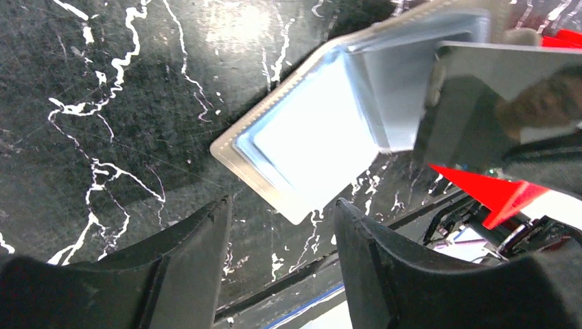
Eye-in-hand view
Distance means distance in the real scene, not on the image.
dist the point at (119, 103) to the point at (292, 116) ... 0.078 meters
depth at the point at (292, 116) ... 0.154 meters
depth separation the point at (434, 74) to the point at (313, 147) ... 0.063 meters
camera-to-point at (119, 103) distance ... 0.115 meters
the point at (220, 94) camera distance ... 0.135 meters
